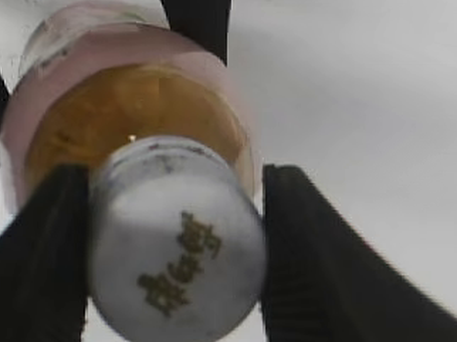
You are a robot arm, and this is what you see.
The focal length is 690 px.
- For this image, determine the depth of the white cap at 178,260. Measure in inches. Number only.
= 4.4
